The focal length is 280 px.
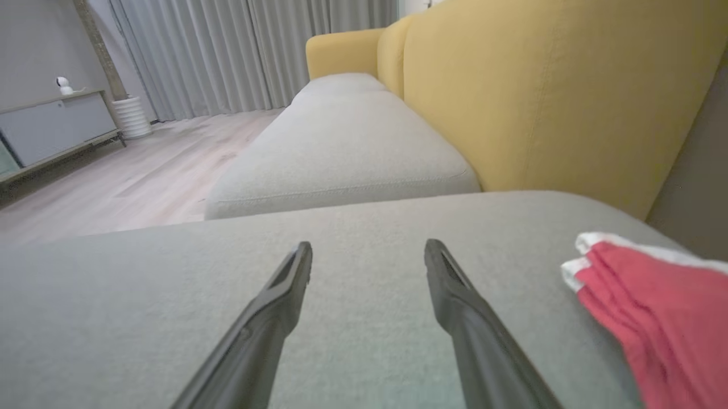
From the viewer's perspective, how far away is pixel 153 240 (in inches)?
13.17

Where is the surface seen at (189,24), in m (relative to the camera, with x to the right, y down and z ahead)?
(-1.897, -2.202, 2.936)

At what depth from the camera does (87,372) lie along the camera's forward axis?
0.181 metres

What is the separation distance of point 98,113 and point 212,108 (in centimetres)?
134.0

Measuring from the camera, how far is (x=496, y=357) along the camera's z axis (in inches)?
2.45

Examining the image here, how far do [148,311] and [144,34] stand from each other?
4156mm

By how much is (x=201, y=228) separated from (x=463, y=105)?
1.925 ft

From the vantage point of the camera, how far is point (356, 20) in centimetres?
298.4

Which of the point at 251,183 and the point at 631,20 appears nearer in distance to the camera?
the point at 631,20

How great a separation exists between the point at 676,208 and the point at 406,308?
598 mm

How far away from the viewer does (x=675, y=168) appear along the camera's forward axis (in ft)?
1.515

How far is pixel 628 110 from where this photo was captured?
0.401 metres

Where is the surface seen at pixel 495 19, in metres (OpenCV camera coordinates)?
(0.230, -0.368, 0.481)

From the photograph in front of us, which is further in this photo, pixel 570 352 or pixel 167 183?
pixel 167 183

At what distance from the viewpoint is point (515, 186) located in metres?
0.500

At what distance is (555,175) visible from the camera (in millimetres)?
459

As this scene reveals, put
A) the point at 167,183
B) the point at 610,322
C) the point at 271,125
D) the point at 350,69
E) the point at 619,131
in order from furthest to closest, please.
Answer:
the point at 350,69 → the point at 167,183 → the point at 271,125 → the point at 619,131 → the point at 610,322

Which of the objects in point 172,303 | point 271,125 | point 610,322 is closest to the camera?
point 610,322

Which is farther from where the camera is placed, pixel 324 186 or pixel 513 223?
pixel 324 186

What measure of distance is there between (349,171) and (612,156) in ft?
1.444

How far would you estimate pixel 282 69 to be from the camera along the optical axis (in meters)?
3.198

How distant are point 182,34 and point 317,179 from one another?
3.711 m

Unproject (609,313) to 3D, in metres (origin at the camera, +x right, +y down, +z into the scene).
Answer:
(0.150, 0.053, 0.167)
